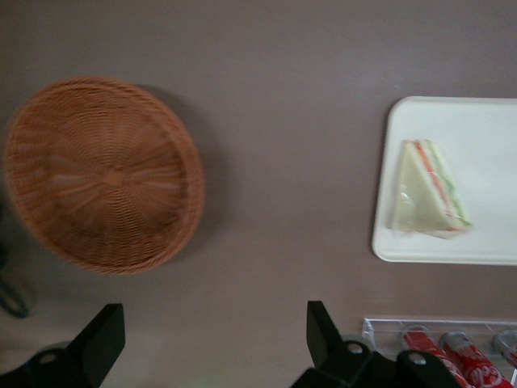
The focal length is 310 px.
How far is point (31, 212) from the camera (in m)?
0.474
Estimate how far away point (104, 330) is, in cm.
12.0
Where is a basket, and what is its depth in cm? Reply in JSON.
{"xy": [102, 173], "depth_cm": 48.8}
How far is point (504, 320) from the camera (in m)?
0.564
